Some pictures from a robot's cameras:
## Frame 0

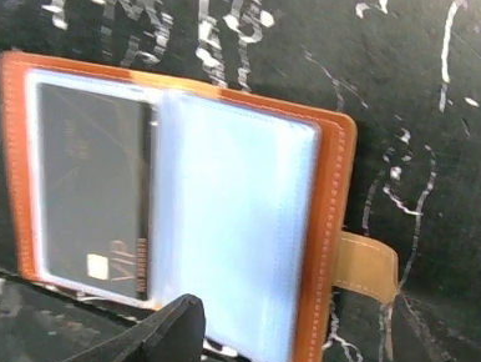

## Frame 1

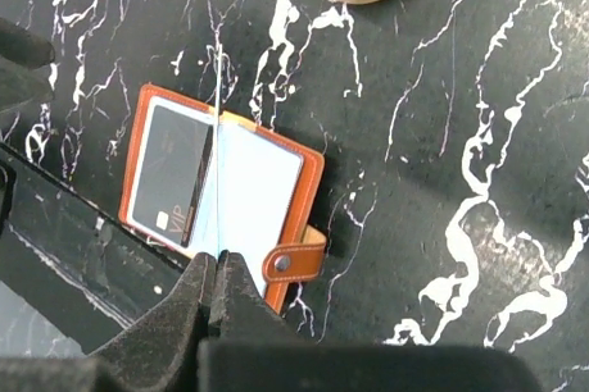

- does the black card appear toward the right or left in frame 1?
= left
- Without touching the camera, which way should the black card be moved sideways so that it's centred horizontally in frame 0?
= right
